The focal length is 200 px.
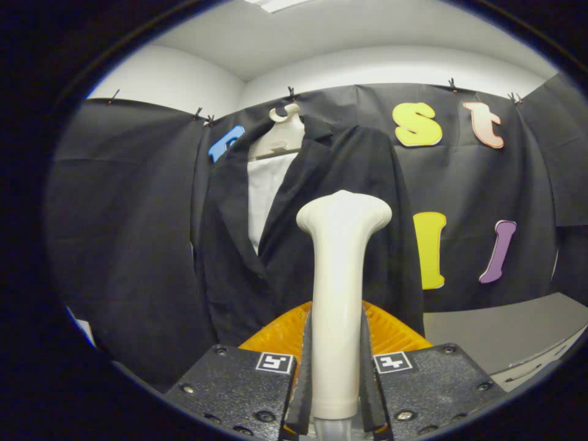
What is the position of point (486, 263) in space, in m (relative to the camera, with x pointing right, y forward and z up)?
(0.694, 0.449, -0.186)

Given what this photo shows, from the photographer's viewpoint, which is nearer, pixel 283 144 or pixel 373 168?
pixel 373 168

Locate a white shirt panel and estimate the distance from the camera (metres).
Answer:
[264,190], 0.354 metres

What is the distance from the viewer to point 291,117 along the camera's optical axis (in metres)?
0.373

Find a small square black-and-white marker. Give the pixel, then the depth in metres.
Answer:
(275, 362), 0.062 metres

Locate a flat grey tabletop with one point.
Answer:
[511, 334]

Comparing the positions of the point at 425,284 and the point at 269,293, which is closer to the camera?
the point at 269,293

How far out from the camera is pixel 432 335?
272mm

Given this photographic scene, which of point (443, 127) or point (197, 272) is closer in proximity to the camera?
point (197, 272)

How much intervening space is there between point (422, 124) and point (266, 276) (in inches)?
31.30

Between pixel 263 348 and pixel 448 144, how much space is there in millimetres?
835

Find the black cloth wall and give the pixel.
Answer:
(125, 215)

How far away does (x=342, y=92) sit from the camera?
72.7 cm

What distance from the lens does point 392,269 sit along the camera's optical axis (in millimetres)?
250

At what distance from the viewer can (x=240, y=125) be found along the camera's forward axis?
3.160 ft

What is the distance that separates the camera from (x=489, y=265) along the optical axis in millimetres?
443

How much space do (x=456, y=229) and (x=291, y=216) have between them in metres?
0.597

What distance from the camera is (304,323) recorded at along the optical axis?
0.357 ft

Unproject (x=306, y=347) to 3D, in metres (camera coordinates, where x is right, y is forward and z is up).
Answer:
(0.002, 0.082, -0.076)

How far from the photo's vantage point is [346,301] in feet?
0.366

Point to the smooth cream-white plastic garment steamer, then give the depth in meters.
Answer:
(338, 294), 0.115 meters

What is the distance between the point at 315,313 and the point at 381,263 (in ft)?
0.533

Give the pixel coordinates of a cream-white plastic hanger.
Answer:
[282,131]
